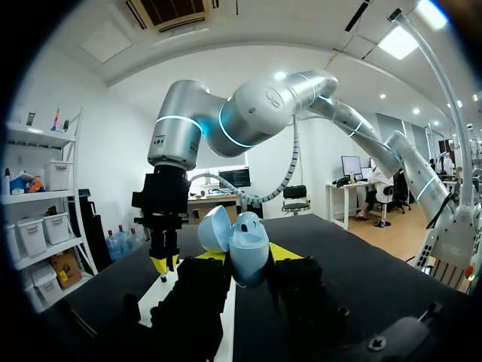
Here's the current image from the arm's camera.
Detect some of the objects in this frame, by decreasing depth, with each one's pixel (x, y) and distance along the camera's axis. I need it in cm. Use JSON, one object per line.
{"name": "white desk", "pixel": [329, 187], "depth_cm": 257.7}
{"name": "computer monitor", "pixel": [350, 164], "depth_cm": 242.1}
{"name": "computer monitor", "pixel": [367, 172], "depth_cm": 224.8}
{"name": "black office chair", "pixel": [293, 191], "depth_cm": 203.6}
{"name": "plastic water bottle", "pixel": [121, 235], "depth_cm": 144.6}
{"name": "plastic water bottle", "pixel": [135, 240], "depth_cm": 144.0}

